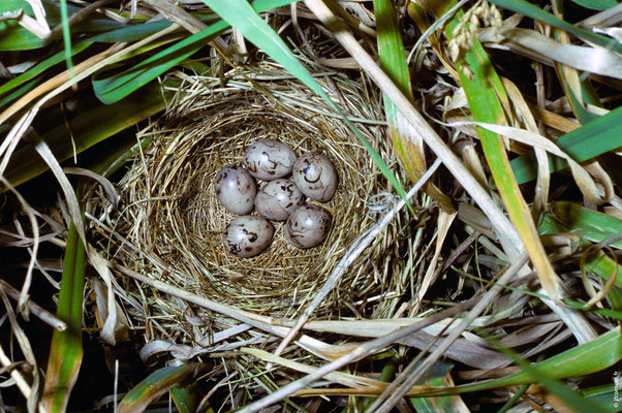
Input: How far away does the speckled egg seen at (269, 159) sit from the point where this was shot?
Output: approximately 293 mm
Input: How far away does the point at (592, 132) sit from the point where this was shot?
Output: approximately 200 mm
Input: How far away does the point at (337, 186) sit from the point where this was shot?
Output: approximately 299 mm
Input: How far away does the point at (287, 195) sit from the point where this was shot?
Output: approximately 302 mm
